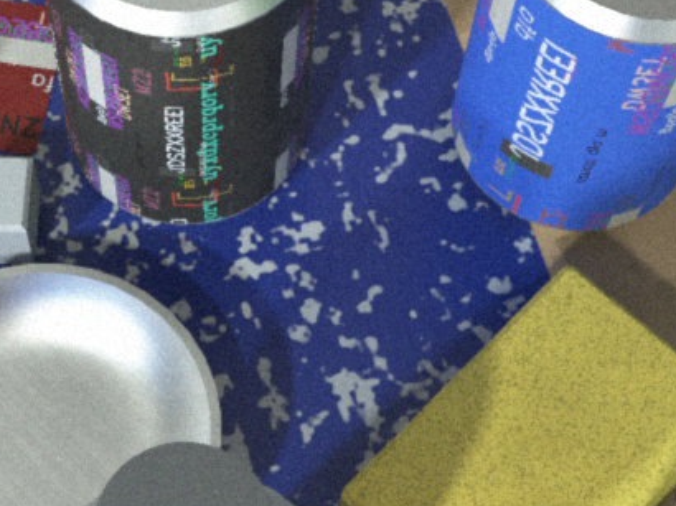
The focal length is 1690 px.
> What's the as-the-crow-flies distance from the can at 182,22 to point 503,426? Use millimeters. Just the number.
139
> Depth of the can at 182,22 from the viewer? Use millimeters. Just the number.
415
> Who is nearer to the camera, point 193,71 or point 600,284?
point 193,71
